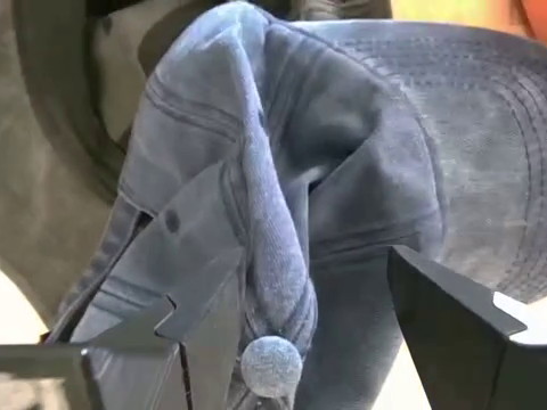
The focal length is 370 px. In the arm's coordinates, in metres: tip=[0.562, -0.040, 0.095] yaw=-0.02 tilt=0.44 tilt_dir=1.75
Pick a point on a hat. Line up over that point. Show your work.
Hat: at (342, 138)
Going straight down, the gripper lands at: (324, 262)
Offset right in the image ≈ 0.007 m
Offset up in the image ≈ 0.045 m
Image right, in the arm's axes = (cos(yaw), sin(yaw)) = (cos(-0.02), sin(-0.02)) = (1.000, -0.020)
Image up, in the arm's axes = (-sin(yaw), cos(yaw)) = (0.020, 1.000)
Move = offset right * image right + offset up * image up = 0.007 * (1.000, -0.020) + 0.045 * (0.020, 1.000) = (0.008, 0.045) m
Target = tip + move = (0.562, -0.040) + (0.008, 0.045) = (0.570, 0.005) m
Distance to move = sqrt(0.008^2 + 0.045^2) = 0.046 m
Already lined up (within 0.02 m)? 0.046 >= 0.02, so no
